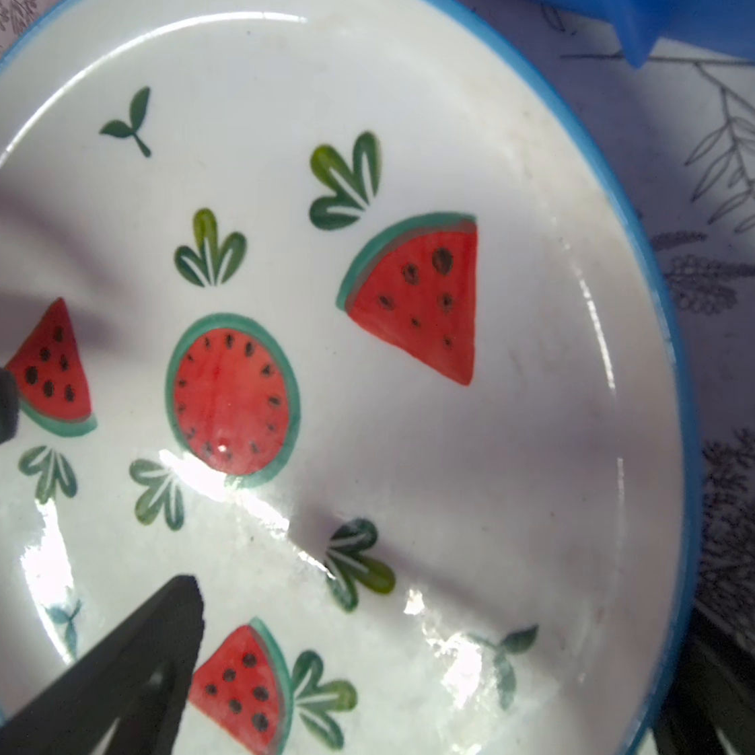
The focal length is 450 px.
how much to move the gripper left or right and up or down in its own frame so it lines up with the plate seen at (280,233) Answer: Shift 30 millimeters left and 61 millimeters up.
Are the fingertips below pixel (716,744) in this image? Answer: No.
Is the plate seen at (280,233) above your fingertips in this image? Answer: Yes.
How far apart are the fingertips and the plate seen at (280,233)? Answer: Distance is 82 millimeters.
